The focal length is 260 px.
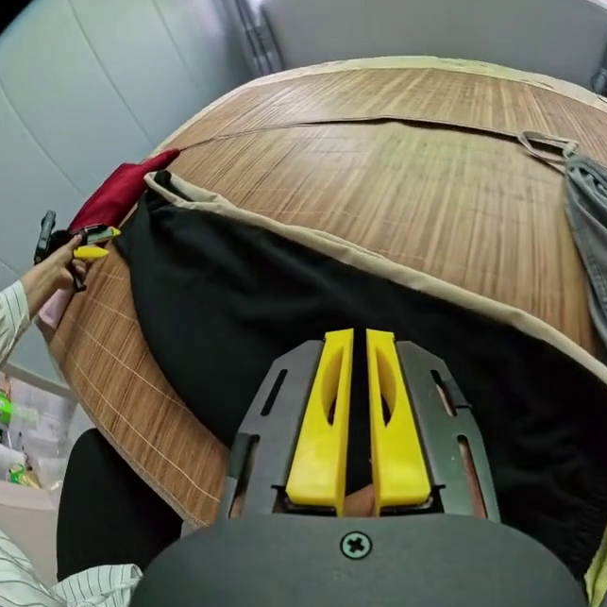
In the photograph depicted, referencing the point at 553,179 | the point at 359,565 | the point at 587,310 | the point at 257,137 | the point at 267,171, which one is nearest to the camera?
the point at 359,565

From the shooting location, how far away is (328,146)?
1.663 feet

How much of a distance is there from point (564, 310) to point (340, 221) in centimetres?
31.9

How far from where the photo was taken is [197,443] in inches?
10.55

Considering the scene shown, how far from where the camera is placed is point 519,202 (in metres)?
0.296

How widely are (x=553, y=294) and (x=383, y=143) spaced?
41.5 cm

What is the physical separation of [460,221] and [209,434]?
416mm

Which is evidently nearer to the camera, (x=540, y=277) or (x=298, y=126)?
(x=540, y=277)

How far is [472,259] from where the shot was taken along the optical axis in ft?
0.901

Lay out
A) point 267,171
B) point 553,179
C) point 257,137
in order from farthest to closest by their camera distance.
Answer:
point 257,137 > point 267,171 > point 553,179

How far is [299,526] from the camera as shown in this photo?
43mm

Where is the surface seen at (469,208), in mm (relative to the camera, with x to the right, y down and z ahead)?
(229, -147, 317)

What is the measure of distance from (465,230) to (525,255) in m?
0.086

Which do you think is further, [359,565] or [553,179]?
[553,179]

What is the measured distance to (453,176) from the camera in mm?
360

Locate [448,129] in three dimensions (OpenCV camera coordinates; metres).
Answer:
(0.278, -0.382, 0.437)

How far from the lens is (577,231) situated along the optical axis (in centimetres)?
22.0

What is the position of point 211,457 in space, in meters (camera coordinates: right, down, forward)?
(-0.109, 0.162, 0.253)

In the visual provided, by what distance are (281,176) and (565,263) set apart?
0.500 m

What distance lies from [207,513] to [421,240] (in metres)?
0.412

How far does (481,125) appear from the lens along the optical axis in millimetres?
413

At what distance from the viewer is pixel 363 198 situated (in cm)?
38.5

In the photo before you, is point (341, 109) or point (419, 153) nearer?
point (419, 153)
